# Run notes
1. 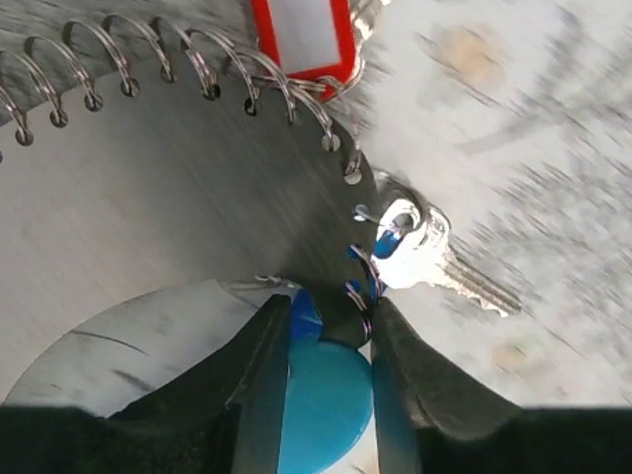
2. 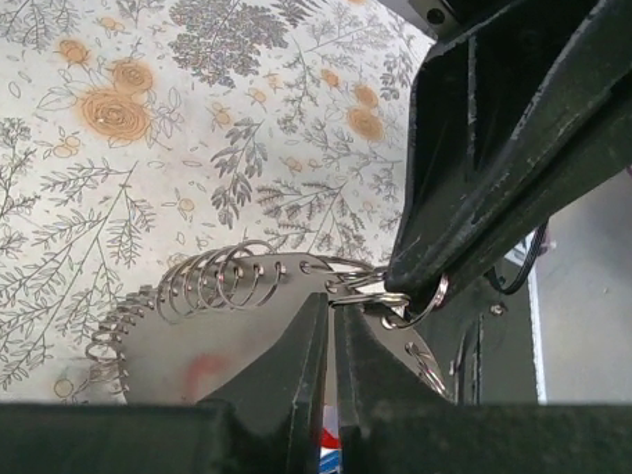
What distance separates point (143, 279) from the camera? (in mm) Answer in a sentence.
That's 301mm.
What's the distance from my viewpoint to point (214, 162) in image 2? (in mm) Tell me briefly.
370mm.
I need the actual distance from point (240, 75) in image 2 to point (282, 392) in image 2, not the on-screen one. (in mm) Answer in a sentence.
My estimate is 387mm.
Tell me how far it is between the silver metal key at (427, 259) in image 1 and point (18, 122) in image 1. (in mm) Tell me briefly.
Estimated: 110mm.
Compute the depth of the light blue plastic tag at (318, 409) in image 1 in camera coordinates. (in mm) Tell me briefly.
About 143mm from the camera.
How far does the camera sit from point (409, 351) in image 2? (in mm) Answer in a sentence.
That's 154mm.
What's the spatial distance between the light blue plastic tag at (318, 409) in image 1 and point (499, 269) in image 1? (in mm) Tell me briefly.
64mm
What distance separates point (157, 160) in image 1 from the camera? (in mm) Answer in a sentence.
That's 134mm.
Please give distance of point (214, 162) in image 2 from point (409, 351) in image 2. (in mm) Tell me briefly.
Straight line: 251mm.
